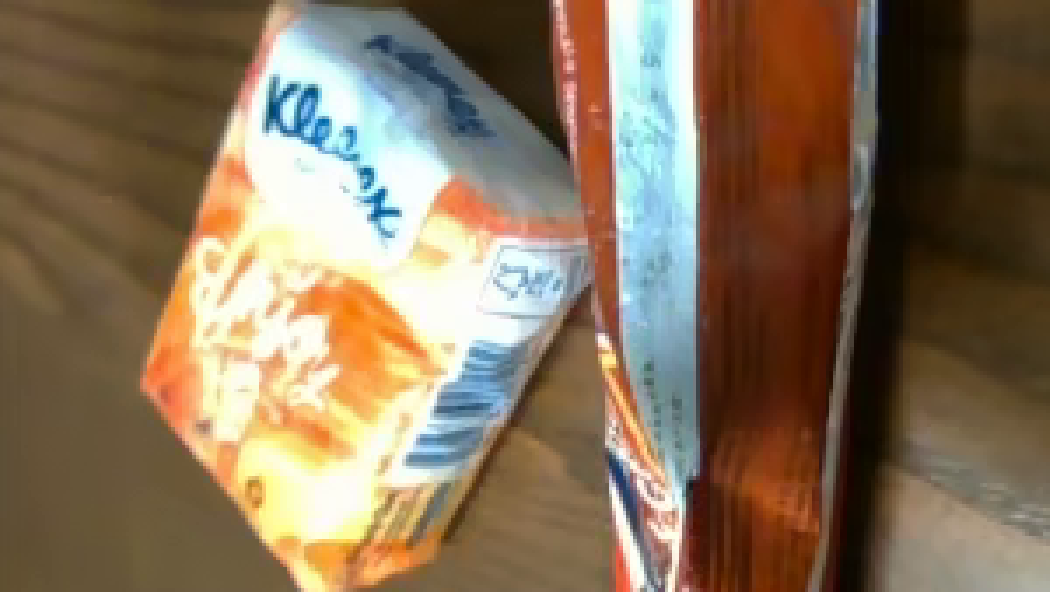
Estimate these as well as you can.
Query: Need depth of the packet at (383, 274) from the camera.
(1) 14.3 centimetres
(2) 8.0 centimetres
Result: 1
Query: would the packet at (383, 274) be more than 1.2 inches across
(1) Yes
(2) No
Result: 1
